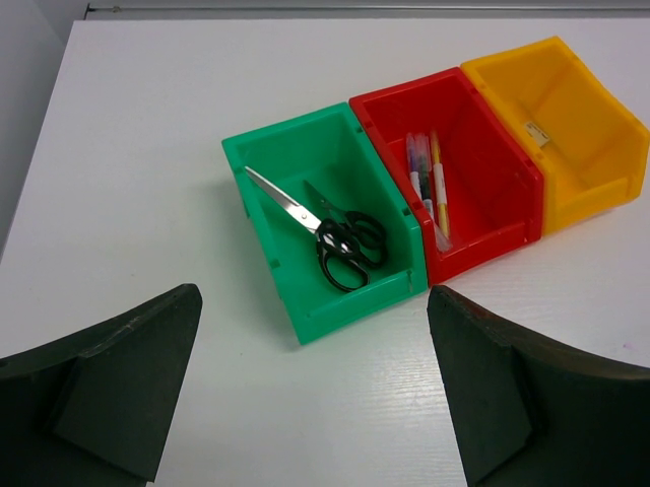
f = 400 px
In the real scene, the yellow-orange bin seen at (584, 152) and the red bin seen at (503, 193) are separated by 115 mm, point to point.
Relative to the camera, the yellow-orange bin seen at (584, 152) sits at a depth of 394 mm.
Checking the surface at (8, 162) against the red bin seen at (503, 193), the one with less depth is the red bin seen at (503, 193).
